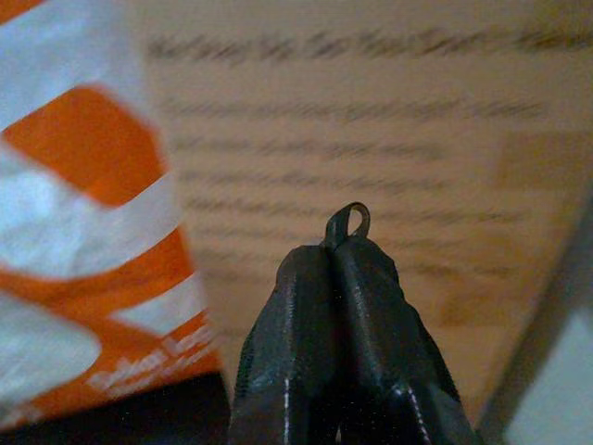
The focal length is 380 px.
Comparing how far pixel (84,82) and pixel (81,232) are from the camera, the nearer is pixel (84,82).
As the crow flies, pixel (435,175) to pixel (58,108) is 6.6 inches.
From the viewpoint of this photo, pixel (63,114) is 6.8 inches away.
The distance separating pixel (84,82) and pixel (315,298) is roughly 6.4 inches.
